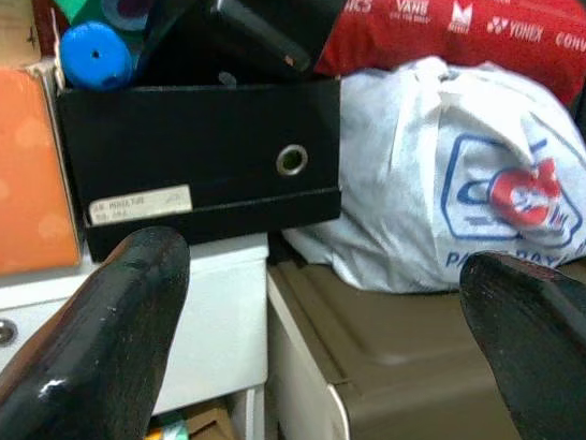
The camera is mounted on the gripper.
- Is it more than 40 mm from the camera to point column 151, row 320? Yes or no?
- yes
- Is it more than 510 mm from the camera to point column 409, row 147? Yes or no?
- no
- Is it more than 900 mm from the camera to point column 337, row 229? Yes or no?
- no
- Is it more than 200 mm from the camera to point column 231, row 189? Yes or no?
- yes
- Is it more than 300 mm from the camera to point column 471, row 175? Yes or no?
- yes
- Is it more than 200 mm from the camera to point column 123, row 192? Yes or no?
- yes
